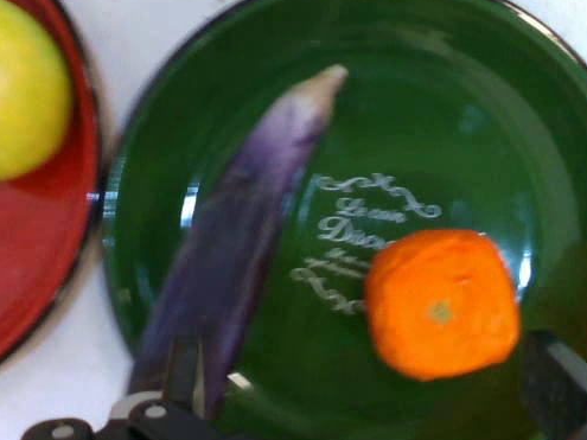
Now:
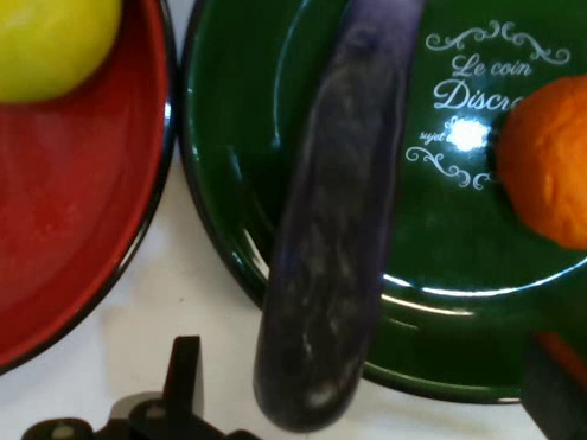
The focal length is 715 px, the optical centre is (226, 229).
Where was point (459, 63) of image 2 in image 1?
[346, 204]
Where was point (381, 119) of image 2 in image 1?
[245, 239]
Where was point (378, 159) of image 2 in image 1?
[236, 272]
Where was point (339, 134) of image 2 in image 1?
[209, 246]
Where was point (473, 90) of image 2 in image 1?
[355, 228]
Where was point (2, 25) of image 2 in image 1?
out of view
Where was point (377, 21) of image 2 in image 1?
[260, 159]
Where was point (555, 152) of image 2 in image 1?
[384, 290]
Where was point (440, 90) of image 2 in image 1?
[327, 224]
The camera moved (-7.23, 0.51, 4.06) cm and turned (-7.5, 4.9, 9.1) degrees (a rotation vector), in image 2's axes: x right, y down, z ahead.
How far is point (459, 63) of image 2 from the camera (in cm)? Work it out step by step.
Same point in image 1: (346, 204)
Lens distortion: small
Without the rotation = (346, 204) rotated by (7.5, -4.9, -9.1) degrees = (272, 96)
Disparity in x = 272 - 459 = -187 px
Pixels from centre = 272 - 226 = 46 px
Depth = (focal length * move right - pixels from centre * move ahead) / disparity = (715 * (-7.23) - 46 * 4.06) / (-187) = (-5169.45 - 186.76) / (-187) = -5356.21 / (-187) = 28.6 cm
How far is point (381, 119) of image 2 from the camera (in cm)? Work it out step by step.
Same point in image 1: (245, 239)
Lens distortion: small
Without the rotation = (245, 239) rotated by (7.5, -4.9, -9.1) degrees = (178, 147)
Disparity in x = 178 - 381 = -203 px
Pixels from centre = 178 - 226 = -48 px
Depth = (focal length * move right - pixels from centre * move ahead) / disparity = (715 * (-7.23) - (-48) * 4.06) / (-203) = (-5169.45 - (-194.88)) / (-203) = -4974.57 / (-203) = 24.5 cm
